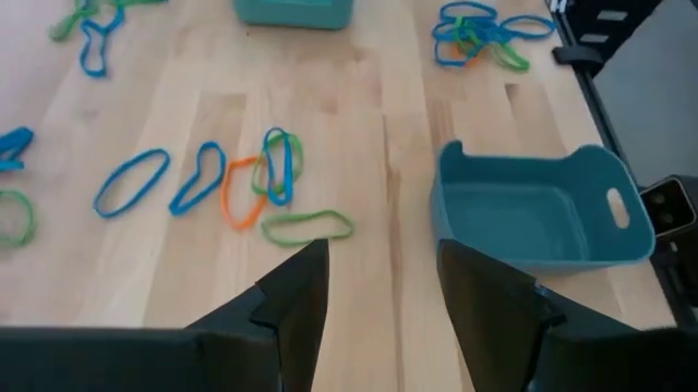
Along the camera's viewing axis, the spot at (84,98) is 34.9 cm out.
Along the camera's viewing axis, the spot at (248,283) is 27.6 cm out.
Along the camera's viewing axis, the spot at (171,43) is 39.4 cm out.
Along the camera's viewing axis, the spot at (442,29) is 43.4 cm out.
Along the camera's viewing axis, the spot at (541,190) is 32.7 cm out.
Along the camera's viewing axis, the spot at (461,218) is 31.3 cm out.
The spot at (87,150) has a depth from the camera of 32.1 cm.
